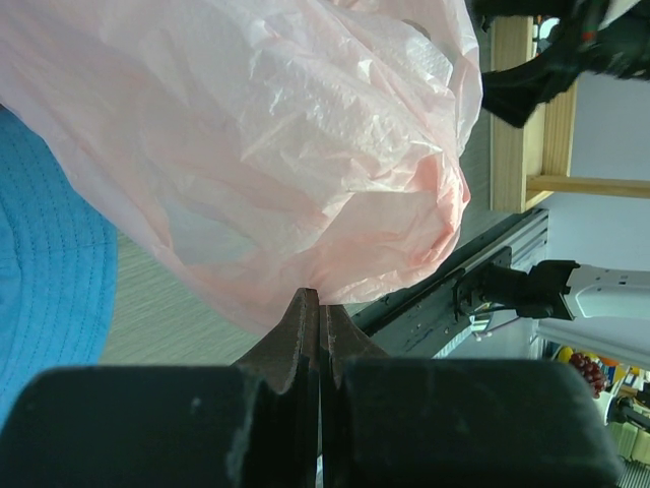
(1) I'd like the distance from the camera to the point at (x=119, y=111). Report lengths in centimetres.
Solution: 14.7 centimetres
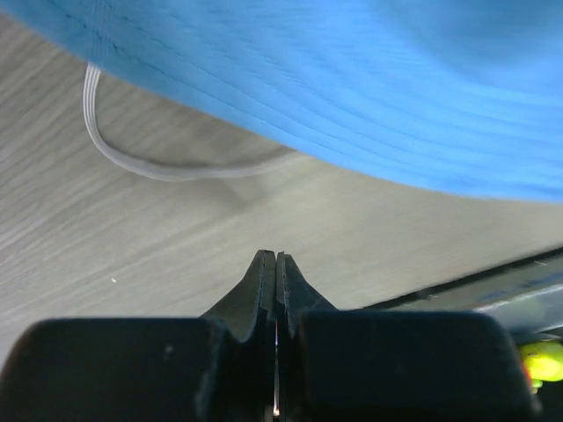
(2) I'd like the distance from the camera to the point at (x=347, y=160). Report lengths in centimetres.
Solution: 13.4 centimetres
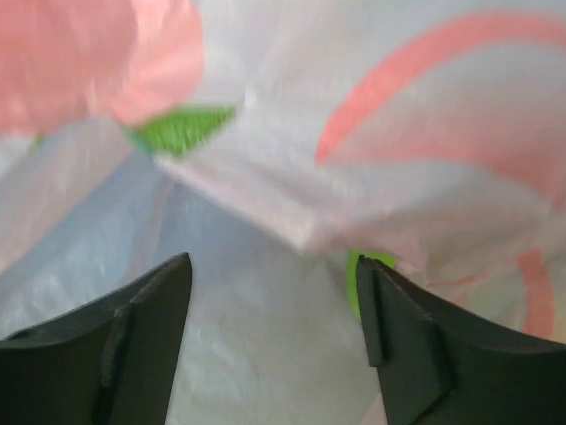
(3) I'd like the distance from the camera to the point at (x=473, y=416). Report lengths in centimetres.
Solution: 6.5 centimetres
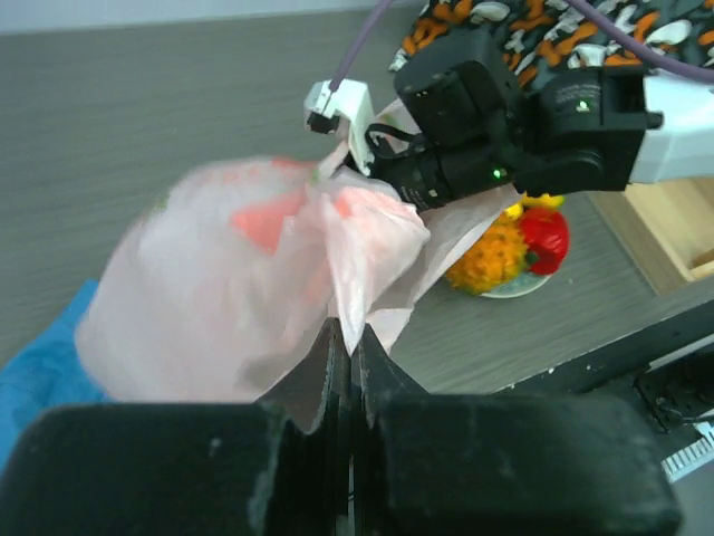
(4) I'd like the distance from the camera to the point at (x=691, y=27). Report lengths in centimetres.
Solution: 63.1 centimetres
